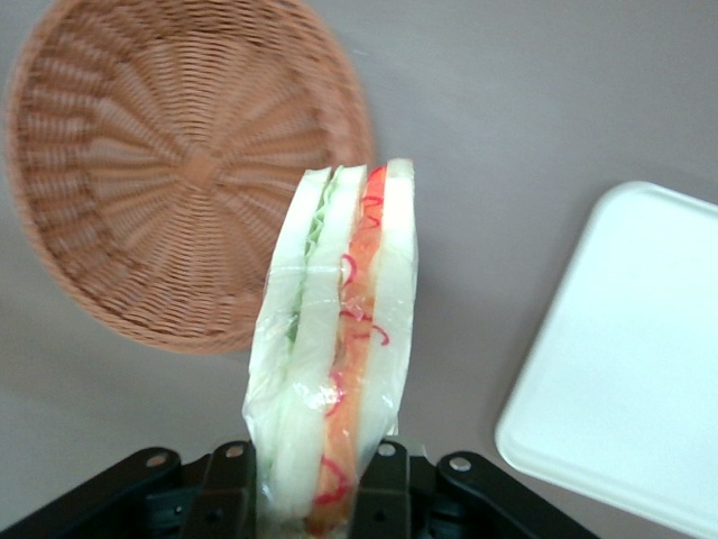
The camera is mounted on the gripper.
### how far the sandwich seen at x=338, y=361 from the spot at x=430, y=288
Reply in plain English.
The Euclidean distance from the sandwich seen at x=338, y=361 to the spot at x=430, y=288 measures 9.8 inches.

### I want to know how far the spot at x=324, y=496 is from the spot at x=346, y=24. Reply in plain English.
The 3D distance between the spot at x=324, y=496 and the spot at x=346, y=24 comes to 13.6 inches.

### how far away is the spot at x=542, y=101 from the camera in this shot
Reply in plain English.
The camera sees the spot at x=542, y=101 at a depth of 13.4 inches.

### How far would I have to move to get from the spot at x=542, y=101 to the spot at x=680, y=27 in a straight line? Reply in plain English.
The spot at x=680, y=27 lies at a distance from the spot at x=542, y=101 of about 4.2 inches.

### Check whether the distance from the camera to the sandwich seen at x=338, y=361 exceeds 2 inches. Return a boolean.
True

